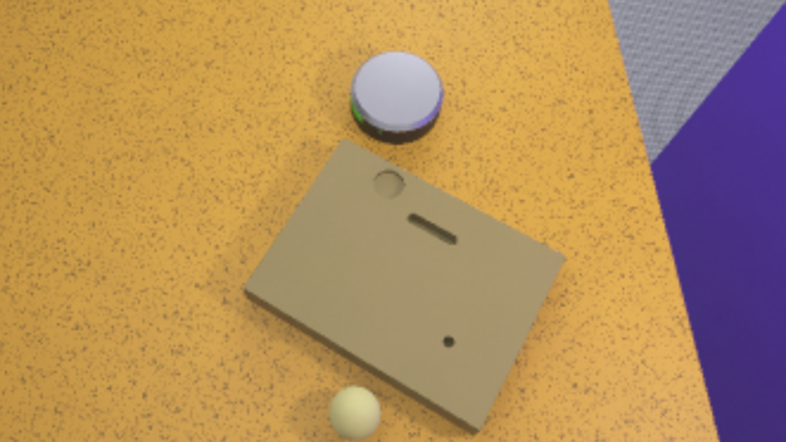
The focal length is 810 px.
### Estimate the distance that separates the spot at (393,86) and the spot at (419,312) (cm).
20.7

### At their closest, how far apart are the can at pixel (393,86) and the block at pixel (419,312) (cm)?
2.4

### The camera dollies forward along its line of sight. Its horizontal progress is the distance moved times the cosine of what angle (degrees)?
68

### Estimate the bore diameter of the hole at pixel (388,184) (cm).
2.7

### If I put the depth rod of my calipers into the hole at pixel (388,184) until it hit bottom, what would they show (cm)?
0.6

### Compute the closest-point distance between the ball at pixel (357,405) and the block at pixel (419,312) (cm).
1.6

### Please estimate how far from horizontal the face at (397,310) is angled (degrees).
0

